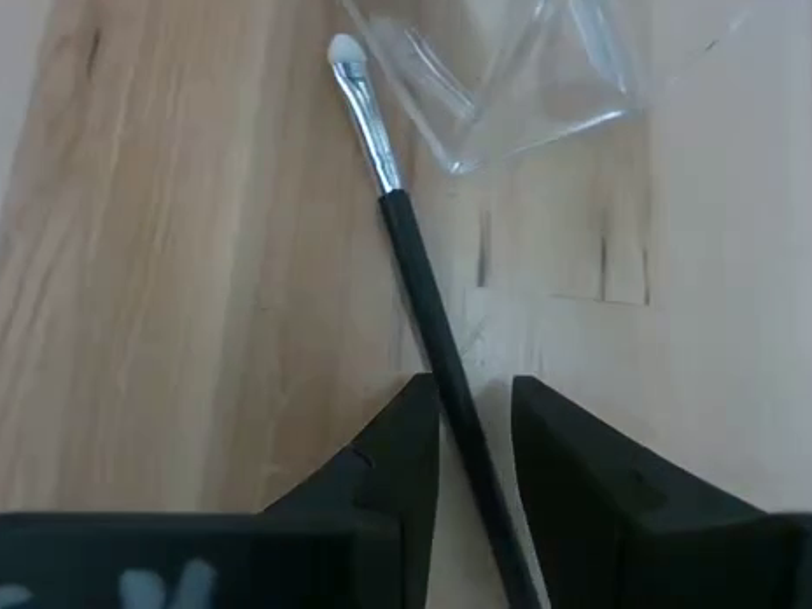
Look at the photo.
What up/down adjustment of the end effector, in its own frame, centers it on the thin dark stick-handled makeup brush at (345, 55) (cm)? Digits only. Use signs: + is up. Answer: 6.1
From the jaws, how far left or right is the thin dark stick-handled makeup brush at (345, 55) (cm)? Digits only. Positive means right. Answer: -2.6
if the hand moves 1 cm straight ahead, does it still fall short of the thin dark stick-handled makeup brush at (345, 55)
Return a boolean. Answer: true
